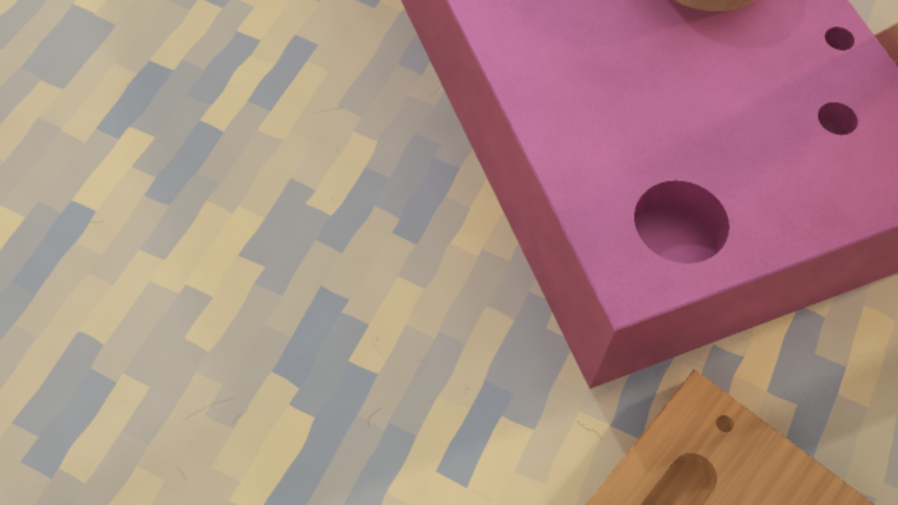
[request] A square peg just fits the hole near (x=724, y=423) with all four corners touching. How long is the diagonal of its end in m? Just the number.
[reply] 0.005
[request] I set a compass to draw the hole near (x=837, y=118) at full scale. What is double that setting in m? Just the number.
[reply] 0.011
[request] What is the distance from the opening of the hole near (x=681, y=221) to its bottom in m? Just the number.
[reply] 0.015
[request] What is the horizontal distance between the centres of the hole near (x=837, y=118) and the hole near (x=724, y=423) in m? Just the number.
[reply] 0.087
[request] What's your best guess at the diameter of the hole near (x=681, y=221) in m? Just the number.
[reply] 0.026
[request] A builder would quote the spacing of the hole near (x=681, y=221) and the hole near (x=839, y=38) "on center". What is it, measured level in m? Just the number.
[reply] 0.084
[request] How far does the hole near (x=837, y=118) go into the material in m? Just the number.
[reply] 0.008
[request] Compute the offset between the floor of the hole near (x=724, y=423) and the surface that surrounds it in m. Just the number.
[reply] 0.003
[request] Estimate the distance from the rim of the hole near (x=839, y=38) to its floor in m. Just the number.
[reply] 0.008
